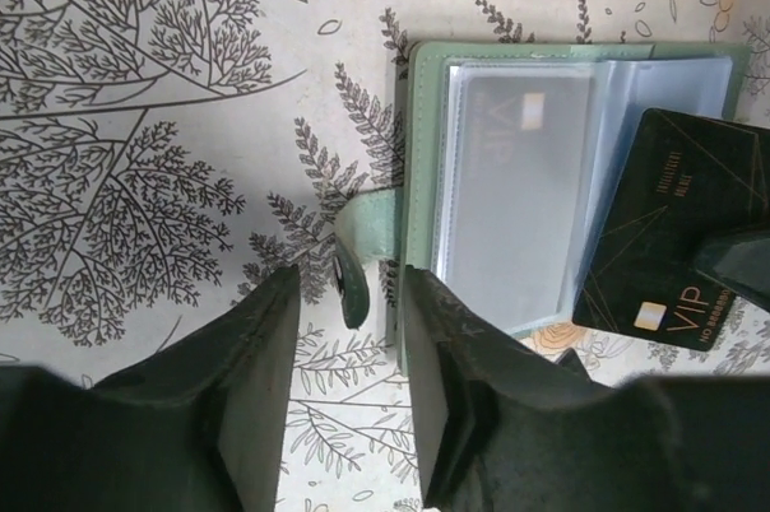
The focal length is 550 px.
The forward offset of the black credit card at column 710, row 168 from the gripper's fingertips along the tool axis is 5cm.
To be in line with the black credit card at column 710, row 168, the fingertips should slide 12cm to the right.
